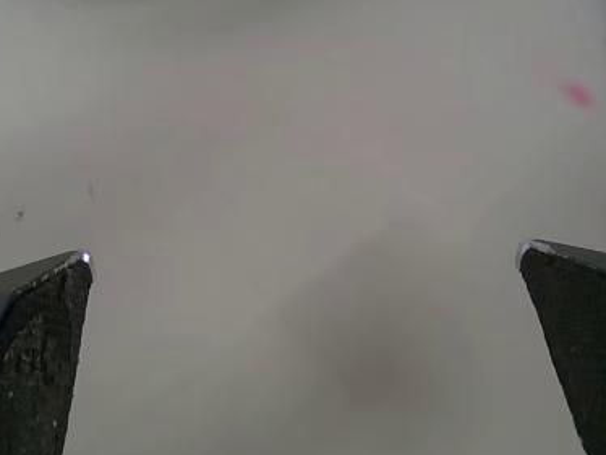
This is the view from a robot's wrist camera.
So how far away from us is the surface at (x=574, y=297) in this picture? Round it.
Roughly 9 cm
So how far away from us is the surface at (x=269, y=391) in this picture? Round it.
Roughly 13 cm
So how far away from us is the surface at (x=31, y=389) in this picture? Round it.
Roughly 7 cm
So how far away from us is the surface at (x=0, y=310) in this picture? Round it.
Roughly 7 cm
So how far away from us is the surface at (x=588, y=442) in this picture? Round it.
Roughly 9 cm
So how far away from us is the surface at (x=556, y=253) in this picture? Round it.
Roughly 10 cm
